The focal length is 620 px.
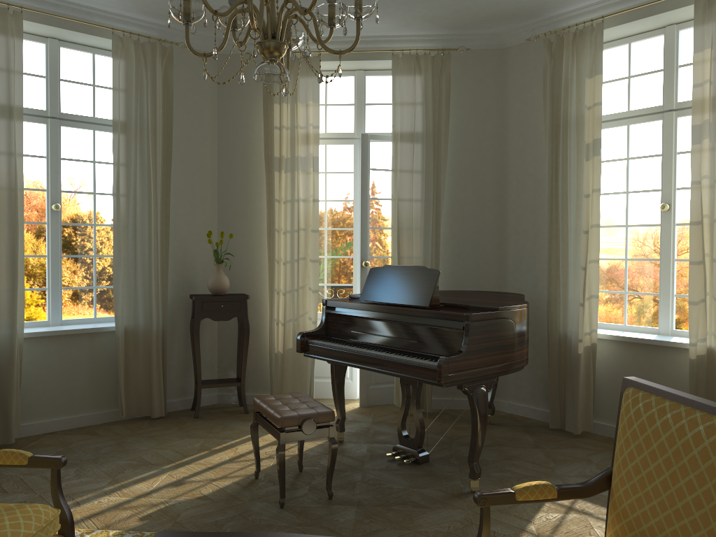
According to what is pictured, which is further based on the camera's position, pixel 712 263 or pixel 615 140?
pixel 615 140

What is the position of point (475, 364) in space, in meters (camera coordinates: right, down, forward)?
(0.73, 0.60, 3.85)

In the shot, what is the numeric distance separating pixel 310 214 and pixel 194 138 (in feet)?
4.41

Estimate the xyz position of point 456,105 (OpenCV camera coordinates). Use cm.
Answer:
(96, -157, 599)

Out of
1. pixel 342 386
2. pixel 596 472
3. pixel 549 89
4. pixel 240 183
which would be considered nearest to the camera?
pixel 596 472

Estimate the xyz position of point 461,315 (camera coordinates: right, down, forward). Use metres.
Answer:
(0.65, 0.29, 3.87)

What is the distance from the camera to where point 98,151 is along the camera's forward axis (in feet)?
18.9

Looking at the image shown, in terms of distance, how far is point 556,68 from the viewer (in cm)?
533

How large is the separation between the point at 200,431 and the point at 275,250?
1.82 meters

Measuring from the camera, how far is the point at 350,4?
212 centimetres

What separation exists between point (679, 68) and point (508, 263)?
2.16m

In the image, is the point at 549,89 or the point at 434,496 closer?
the point at 434,496

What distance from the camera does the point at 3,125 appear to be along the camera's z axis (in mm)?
4800

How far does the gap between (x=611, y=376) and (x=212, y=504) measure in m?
3.35

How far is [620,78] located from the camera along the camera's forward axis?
540cm

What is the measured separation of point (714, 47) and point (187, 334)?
5.00 metres

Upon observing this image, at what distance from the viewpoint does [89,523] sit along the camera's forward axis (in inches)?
137

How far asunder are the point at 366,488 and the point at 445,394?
7.27 feet

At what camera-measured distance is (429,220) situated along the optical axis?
5.87 m

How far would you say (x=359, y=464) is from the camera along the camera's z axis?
447 cm

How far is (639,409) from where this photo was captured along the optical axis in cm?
208

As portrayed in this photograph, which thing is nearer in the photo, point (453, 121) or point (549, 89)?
point (549, 89)

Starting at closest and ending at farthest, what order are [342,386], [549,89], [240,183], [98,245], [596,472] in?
[596,472] < [342,386] < [549,89] < [98,245] < [240,183]
